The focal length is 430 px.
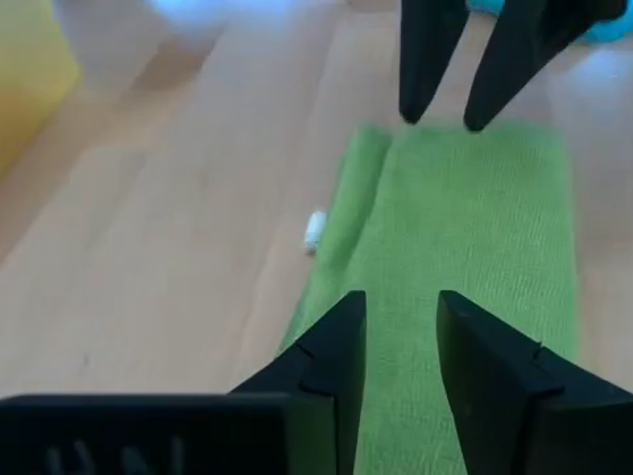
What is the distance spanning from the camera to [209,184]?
246mm

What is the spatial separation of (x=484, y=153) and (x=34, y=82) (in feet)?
0.969

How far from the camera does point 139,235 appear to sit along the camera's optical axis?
23.2 centimetres

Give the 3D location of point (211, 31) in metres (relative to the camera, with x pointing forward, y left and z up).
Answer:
(0.359, 0.085, 0.169)

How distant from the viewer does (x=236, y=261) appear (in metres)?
0.208

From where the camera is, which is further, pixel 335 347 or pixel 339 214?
pixel 339 214

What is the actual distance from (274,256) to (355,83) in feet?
0.463

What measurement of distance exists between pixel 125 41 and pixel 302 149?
0.736 ft

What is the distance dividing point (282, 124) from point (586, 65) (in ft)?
0.640

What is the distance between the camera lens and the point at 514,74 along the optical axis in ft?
0.469

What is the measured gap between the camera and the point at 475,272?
178 millimetres

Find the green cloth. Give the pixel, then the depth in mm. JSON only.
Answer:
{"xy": [476, 224], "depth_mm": 193}

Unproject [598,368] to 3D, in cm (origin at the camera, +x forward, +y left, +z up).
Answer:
(14.6, -10.4, -4.9)

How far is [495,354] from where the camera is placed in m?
0.068

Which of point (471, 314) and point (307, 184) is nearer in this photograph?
point (471, 314)

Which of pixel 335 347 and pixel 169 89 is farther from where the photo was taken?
pixel 169 89

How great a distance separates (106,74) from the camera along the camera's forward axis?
34.4cm

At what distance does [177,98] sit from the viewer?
306 millimetres
